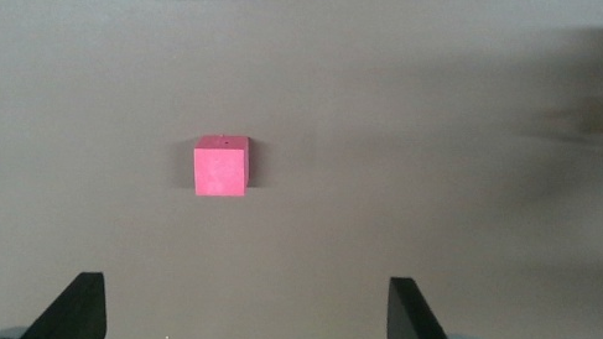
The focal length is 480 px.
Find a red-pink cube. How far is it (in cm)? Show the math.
Location: (222, 166)
Opposite edges: (221, 135), (221, 196)
Size in pixels = 196 − 135 = 61 px
Real size ≈ 7.7 cm
Depth = focal length × real size ÷ size in pixels = 480 × 7.7 ÷ 61 = 60.6 cm
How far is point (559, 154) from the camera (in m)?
0.621
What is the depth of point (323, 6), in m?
0.586
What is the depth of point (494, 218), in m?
0.642
